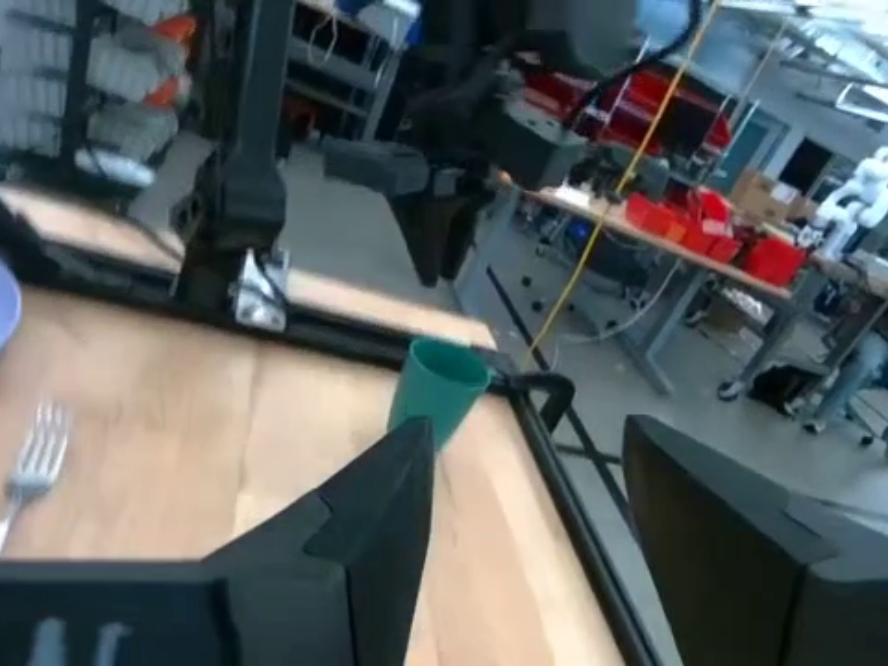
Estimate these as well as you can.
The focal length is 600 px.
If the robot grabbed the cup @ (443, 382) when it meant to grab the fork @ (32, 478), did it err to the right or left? Right
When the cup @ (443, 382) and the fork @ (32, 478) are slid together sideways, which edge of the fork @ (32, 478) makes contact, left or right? Right
